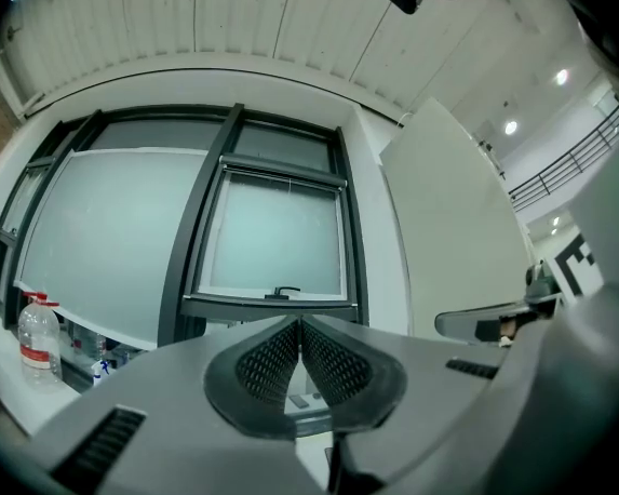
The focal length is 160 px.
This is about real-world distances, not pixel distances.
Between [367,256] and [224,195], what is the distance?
877 mm

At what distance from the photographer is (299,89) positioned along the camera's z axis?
951 millimetres

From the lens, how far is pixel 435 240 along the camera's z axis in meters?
0.494

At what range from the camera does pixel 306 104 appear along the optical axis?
1078 mm

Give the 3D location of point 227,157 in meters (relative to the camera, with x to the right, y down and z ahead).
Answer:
(-0.473, -0.526, 0.803)

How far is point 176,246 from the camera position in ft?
1.904

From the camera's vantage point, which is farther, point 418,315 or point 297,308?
point 297,308

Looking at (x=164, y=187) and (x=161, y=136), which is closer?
(x=164, y=187)

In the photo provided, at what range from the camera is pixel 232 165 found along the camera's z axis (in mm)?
827

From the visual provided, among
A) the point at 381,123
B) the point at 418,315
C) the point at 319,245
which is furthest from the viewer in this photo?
the point at 381,123

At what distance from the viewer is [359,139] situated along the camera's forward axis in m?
1.012

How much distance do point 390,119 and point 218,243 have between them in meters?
1.840

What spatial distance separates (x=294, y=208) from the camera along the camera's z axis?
0.975 meters

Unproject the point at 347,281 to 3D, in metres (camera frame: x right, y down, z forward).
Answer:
(0.205, 0.185, 0.874)

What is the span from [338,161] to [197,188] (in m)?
1.055

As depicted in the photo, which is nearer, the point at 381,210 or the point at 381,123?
the point at 381,210

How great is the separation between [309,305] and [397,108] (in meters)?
2.001

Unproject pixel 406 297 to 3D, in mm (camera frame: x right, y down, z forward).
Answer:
(381, 198, 585)

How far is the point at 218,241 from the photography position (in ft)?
2.502

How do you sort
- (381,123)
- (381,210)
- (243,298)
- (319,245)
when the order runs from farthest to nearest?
(381,123)
(319,245)
(381,210)
(243,298)

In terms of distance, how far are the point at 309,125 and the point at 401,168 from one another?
1.028 meters

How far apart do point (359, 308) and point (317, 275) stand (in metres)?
0.284

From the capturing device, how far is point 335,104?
1079mm
